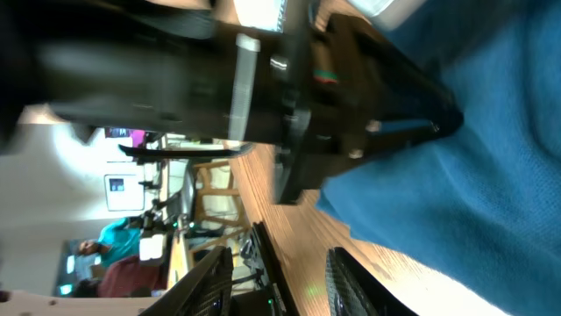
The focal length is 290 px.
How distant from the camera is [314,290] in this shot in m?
0.38

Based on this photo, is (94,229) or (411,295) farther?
(94,229)

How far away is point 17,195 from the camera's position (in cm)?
328.5

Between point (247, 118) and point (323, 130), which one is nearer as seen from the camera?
point (323, 130)

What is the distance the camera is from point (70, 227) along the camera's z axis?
3.52 m

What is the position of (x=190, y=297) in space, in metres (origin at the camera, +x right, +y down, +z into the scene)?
(-0.018, 0.030, 0.060)

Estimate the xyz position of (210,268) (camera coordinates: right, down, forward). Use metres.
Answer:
(-0.017, 0.029, 0.073)

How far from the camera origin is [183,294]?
0.199 ft

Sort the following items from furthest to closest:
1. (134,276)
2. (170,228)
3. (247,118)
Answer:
(134,276) → (170,228) → (247,118)

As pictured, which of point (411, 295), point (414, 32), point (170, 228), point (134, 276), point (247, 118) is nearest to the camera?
point (247, 118)

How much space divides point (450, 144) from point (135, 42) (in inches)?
6.74

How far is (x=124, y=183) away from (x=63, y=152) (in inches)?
30.77

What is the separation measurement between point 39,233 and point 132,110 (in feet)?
14.87

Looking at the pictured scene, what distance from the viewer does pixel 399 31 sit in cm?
23.5

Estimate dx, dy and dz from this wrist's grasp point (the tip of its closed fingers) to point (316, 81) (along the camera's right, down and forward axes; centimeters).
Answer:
(1.3, -6.0, 0.0)

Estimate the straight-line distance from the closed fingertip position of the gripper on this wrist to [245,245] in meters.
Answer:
0.49

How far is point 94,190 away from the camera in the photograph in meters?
3.42

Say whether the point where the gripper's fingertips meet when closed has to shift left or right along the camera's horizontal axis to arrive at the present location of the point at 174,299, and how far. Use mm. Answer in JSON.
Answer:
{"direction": "left", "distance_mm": 21}

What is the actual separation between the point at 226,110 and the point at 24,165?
165.14 inches

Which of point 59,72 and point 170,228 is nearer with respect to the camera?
point 59,72

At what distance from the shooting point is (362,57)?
0.11 metres

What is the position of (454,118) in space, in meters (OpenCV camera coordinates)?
(0.098, -0.021, 0.156)

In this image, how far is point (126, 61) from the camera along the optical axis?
106mm

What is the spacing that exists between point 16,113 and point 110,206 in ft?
12.32

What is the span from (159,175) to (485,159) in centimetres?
319.6

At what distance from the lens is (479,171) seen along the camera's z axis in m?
0.15

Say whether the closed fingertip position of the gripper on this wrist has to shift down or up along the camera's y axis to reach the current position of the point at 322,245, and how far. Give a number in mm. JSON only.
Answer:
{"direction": "down", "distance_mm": 78}
